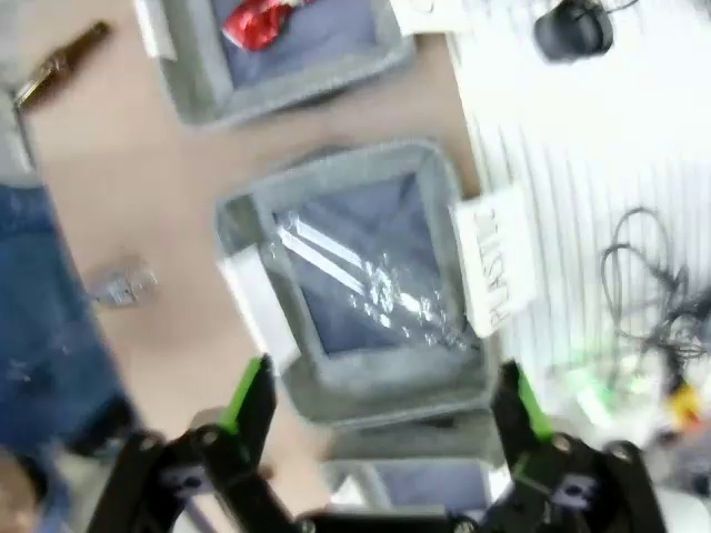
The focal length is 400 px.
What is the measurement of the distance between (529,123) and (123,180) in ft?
1.815

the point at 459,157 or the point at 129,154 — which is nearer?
the point at 459,157

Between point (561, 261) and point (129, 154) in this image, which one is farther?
point (561, 261)

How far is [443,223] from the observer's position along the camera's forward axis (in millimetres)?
408

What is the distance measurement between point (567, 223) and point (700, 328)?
0.334 meters

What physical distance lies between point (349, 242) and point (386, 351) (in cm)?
14.2

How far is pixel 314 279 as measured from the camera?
18.11 inches

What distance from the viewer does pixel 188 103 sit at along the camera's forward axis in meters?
0.339

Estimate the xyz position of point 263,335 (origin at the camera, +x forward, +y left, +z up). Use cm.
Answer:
(39.4, 9.2, -6.4)

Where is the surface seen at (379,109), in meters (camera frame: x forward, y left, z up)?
(0.393, -0.025, 0.169)

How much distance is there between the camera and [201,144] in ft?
1.416

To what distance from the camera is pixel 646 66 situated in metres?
0.427

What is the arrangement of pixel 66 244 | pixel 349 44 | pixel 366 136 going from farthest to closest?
pixel 66 244 → pixel 366 136 → pixel 349 44

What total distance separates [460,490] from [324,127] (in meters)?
0.556

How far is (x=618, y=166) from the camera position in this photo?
0.486 meters

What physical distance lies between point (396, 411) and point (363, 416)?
0.036 meters

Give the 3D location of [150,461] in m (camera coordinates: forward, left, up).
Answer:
(0.084, 0.051, -0.047)

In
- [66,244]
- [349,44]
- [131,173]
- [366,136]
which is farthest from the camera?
[66,244]

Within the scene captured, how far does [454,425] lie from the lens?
443 millimetres

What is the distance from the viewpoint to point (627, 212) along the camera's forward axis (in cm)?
50.6

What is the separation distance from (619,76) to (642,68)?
49 mm

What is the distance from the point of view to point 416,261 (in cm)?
43.6

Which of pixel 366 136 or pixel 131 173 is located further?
pixel 131 173
